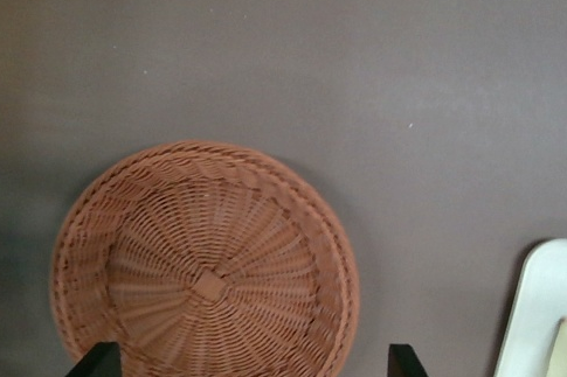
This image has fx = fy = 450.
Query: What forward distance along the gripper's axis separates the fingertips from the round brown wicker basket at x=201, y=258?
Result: 11.4 in
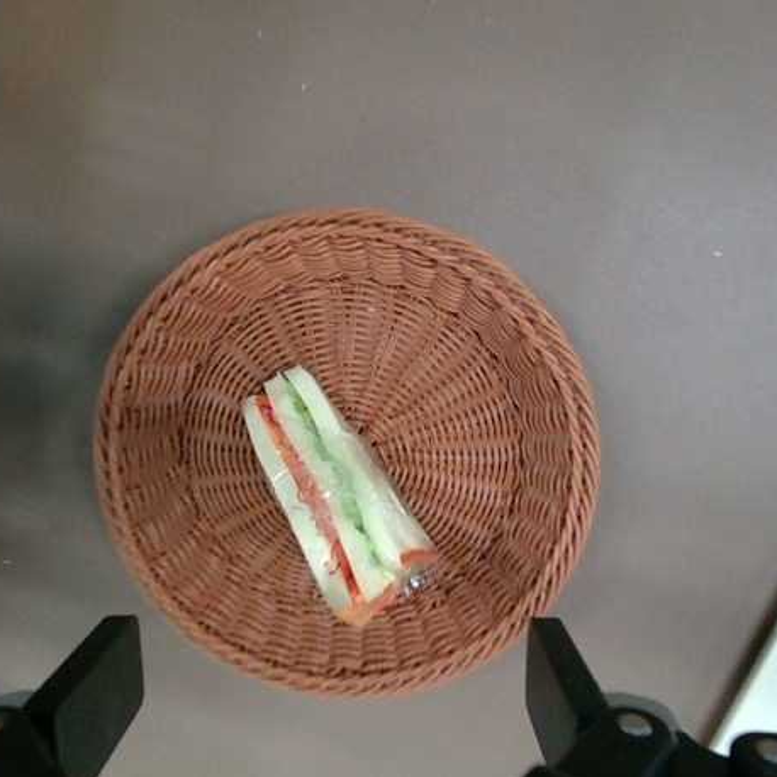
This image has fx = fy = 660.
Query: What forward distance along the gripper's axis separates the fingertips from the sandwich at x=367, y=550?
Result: 6.1 in
